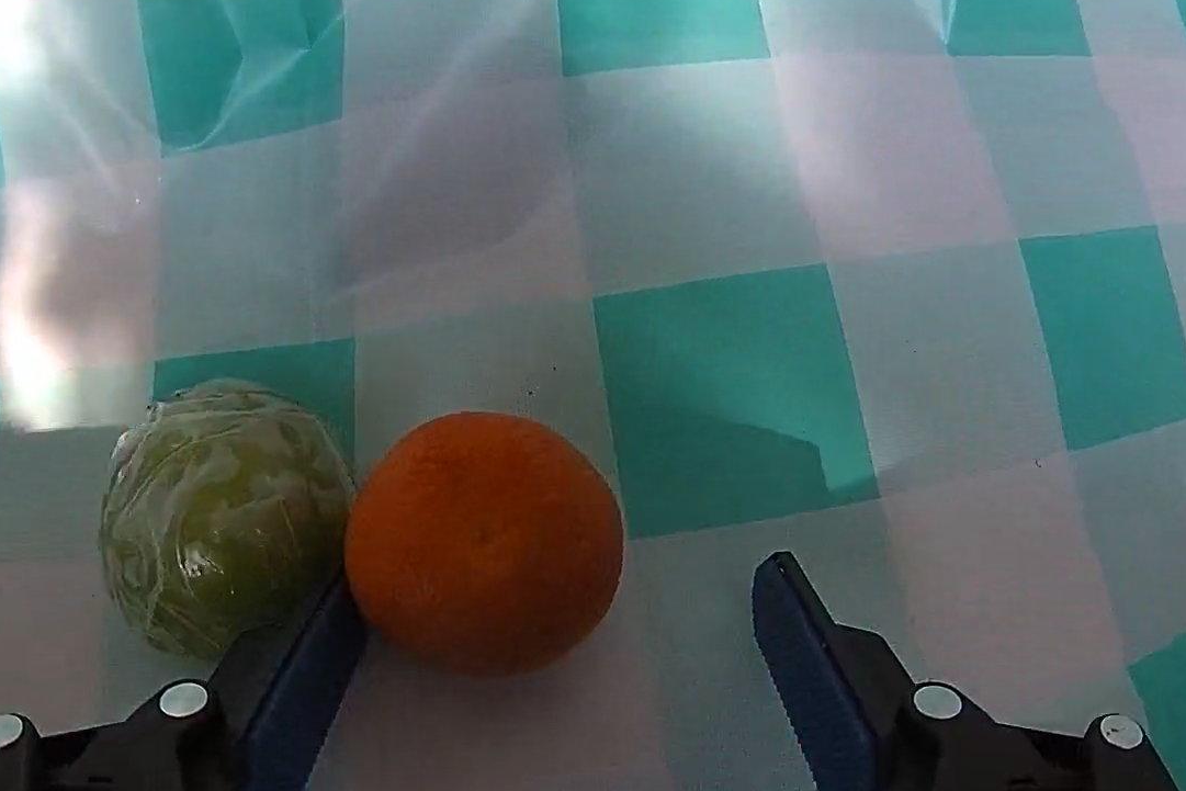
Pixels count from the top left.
1. Moving the green fruit near column 225, row 508 horizontally to reach the small orange near column 487, row 538: right or left?
right
2. Please say whether the small orange near column 487, row 538 is too wide for gripper fingers that open to 8.5 cm.
no
